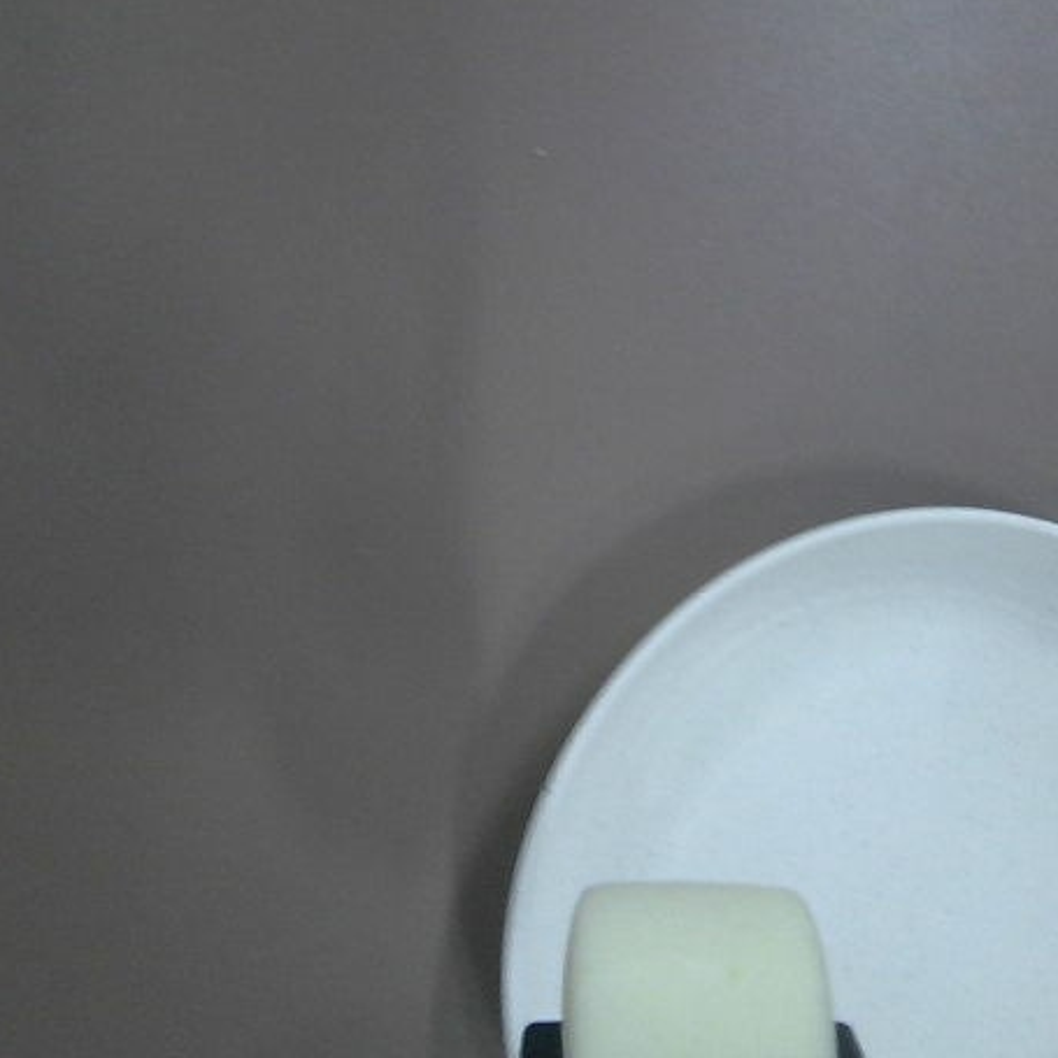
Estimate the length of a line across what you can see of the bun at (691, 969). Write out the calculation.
True span ≈ 3.3 cm
Opposite edges: (566, 969), (824, 969)
Span in the image = 824 − 566 = 258 px
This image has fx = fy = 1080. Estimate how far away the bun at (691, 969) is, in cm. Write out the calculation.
Depth = focal length × true span / span in the image = 1080 × 3.3 / 258 = 13.8 cm
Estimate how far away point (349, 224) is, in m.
0.265
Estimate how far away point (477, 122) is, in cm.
27.2
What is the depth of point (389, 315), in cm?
26.4
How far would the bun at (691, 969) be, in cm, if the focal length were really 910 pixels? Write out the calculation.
Depth = focal length × true span / span in the image = 910 × 3.3 / 258 = 11.6 cm
